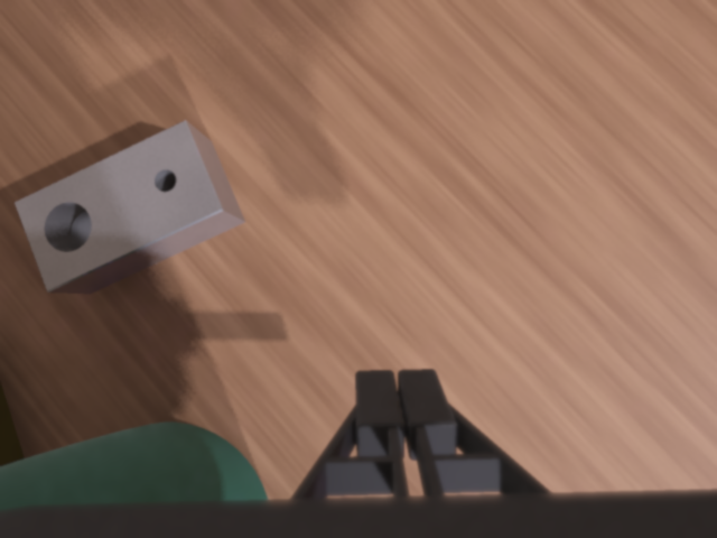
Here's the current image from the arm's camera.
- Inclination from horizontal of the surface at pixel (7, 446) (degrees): 90 degrees
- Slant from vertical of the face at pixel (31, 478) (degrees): 2 degrees
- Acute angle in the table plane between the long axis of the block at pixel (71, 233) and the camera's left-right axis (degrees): 24 degrees
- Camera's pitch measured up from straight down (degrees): 7 degrees
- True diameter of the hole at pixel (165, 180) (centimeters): 0.7 centimetres
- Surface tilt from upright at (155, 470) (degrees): 4 degrees
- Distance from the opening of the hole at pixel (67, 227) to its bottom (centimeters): 1.2 centimetres
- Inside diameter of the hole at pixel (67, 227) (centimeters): 1.6 centimetres
